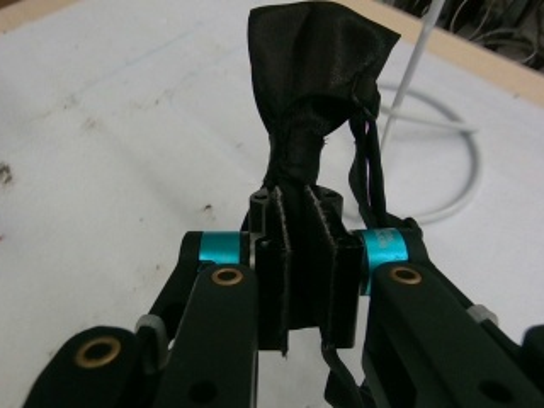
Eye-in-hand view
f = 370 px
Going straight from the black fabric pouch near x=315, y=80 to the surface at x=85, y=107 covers 0.266 meters.
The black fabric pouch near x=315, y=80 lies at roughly 0.092 meters from the camera.
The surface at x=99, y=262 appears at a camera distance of 0.220 meters.
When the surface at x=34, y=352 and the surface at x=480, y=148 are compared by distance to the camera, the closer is the surface at x=34, y=352.
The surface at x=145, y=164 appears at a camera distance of 0.263 meters.
